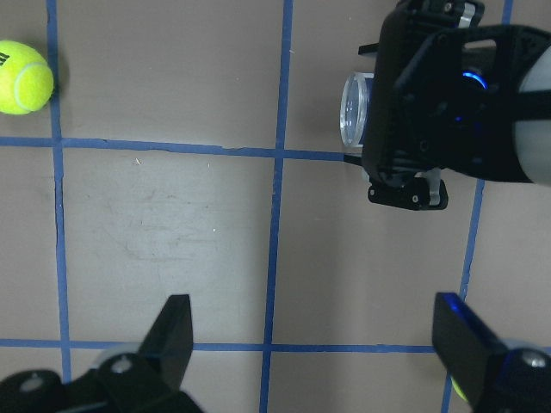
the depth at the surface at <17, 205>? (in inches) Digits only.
17.1
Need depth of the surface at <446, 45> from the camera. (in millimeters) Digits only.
193
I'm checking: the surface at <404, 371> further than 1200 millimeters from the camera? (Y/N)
N.
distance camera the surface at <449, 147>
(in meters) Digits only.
0.206
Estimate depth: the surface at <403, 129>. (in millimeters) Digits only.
200
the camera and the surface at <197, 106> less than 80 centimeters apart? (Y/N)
Y.
